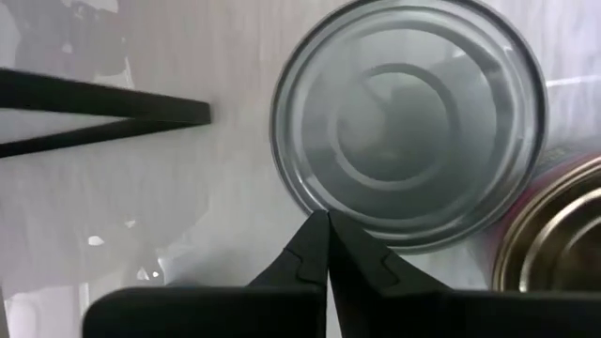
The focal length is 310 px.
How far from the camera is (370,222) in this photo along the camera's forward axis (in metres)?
0.136

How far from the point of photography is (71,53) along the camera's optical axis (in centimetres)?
18.8

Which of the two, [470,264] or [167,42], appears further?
[167,42]

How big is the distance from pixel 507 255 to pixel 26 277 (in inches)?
12.79

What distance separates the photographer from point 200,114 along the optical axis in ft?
0.499

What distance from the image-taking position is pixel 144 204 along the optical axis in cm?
18.4

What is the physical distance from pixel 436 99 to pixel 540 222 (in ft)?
0.192

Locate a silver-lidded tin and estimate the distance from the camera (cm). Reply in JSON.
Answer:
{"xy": [408, 122], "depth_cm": 12.7}

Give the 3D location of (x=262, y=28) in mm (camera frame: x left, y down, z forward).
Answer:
(18, -67, 143)

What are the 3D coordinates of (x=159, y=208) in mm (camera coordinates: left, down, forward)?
(85, 23, 180)

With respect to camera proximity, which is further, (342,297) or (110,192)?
(110,192)

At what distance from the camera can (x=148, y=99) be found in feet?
0.400

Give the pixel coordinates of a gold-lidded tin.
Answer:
(554, 234)

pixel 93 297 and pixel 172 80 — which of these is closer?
pixel 172 80

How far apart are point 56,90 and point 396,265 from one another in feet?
0.347

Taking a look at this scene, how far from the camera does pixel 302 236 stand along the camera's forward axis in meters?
0.082

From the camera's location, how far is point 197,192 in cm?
16.9

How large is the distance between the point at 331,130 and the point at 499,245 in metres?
0.082

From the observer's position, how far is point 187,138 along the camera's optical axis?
0.545ft
